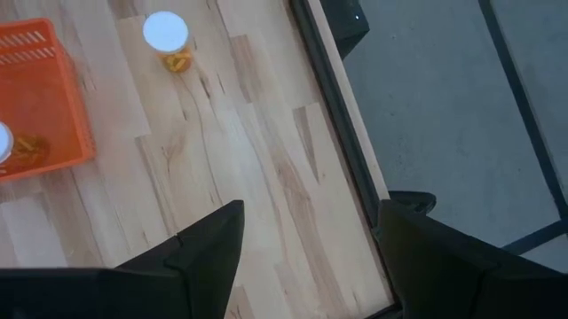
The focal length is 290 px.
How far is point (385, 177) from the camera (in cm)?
129.3
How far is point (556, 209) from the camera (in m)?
1.45
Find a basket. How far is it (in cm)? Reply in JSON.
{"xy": [42, 106], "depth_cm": 33.2}
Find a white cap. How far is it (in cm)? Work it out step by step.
Pixel: (166, 30)
Edge pixels: (145, 21), (186, 42)
Size in the image = √((186 − 145)² + (42 − 21)²) = 46 px
Actual size ≈ 4.7 cm
Distance = focal length × actual size / size in the image = 290 × 4.7 / 46 = 29.6 cm
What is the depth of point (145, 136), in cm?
35.2
